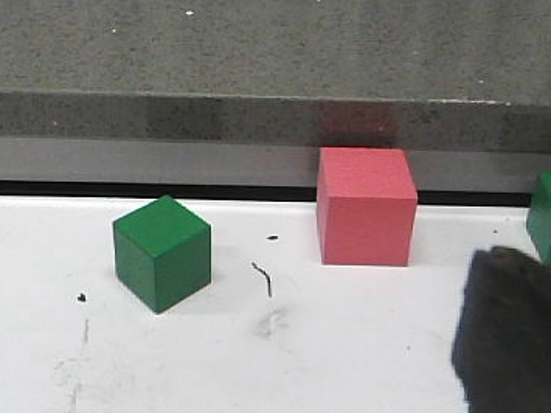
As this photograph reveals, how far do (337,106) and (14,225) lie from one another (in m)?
0.257

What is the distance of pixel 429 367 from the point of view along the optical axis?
48.4 cm

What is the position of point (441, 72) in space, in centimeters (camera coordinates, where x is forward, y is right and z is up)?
(58.8, 12.6, 10.3)

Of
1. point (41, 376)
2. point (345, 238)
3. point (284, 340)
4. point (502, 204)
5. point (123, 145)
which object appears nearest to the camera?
point (41, 376)

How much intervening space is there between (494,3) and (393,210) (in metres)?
0.287

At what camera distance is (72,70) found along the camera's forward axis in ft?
1.863

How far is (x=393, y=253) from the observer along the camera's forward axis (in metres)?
0.544

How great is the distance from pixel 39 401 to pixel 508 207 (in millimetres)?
371

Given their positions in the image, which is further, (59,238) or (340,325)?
(59,238)

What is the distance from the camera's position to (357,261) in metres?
0.548

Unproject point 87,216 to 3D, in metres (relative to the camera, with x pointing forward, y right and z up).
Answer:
(0.577, -0.143, -0.008)

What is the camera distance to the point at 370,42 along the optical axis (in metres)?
0.625

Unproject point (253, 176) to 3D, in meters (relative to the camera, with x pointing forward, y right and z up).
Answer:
(0.593, -0.017, 0.023)

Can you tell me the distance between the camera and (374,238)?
53.4 centimetres

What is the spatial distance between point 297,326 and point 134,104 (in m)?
0.195

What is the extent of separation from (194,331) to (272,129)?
161 millimetres

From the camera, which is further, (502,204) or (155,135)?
(502,204)

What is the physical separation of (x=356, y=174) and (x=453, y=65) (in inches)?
5.31

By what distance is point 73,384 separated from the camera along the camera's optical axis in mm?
455

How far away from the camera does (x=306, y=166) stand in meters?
0.588

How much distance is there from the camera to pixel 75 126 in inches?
22.07

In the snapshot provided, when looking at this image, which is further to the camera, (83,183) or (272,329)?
(83,183)

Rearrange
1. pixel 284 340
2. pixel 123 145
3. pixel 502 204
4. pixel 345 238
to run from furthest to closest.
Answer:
pixel 502 204 → pixel 123 145 → pixel 345 238 → pixel 284 340
